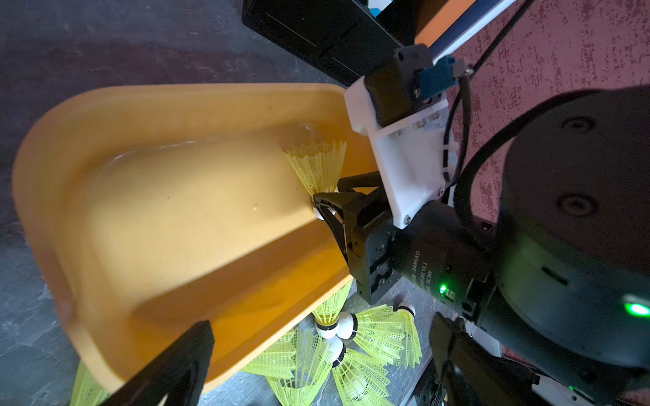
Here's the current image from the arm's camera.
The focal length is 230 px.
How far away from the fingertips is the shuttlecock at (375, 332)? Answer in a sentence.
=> I'd put it at 208 mm.
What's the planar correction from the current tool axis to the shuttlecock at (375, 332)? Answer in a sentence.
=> Move the gripper 64 mm to the right and 163 mm down.
